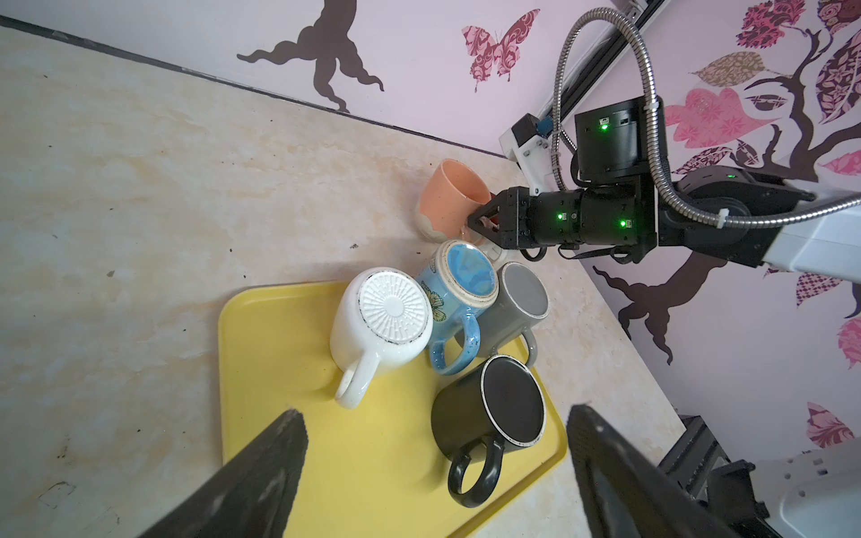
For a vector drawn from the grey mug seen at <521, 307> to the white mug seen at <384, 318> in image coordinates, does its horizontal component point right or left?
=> left
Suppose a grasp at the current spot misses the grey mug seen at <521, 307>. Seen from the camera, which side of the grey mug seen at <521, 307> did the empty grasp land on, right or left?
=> left
